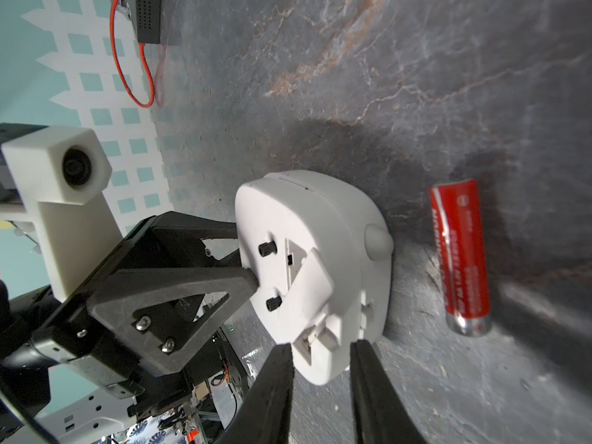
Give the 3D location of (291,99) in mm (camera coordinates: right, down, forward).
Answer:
(-2, -66, 150)

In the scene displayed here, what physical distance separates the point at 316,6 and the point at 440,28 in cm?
6.4

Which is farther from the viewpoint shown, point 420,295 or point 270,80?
point 270,80

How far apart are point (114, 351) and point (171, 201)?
55.5 centimetres

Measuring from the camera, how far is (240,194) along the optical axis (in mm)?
149

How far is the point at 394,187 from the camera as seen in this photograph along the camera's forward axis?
0.105 meters

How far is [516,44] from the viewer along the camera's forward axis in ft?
0.203

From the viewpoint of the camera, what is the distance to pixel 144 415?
40.1 centimetres

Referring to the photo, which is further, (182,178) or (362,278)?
(182,178)

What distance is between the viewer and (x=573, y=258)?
0.063 m

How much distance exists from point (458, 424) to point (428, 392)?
0.048ft

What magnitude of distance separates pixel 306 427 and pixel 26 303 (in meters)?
0.248

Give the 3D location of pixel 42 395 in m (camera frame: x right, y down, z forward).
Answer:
(-0.199, 0.128, 0.230)

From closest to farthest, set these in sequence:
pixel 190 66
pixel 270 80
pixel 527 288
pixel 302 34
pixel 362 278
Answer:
pixel 527 288, pixel 362 278, pixel 302 34, pixel 270 80, pixel 190 66

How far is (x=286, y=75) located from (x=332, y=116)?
0.147ft

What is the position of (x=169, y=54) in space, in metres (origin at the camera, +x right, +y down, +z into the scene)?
(-0.158, -0.197, 0.340)

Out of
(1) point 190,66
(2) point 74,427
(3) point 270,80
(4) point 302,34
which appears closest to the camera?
(4) point 302,34

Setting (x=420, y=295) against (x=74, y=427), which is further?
(x=74, y=427)

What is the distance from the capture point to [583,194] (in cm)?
5.8

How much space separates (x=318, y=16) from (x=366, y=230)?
9.4 centimetres

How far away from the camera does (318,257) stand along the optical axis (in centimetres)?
10.1

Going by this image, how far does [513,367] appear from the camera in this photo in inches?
3.27

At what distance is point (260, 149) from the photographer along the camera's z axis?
19.8 cm
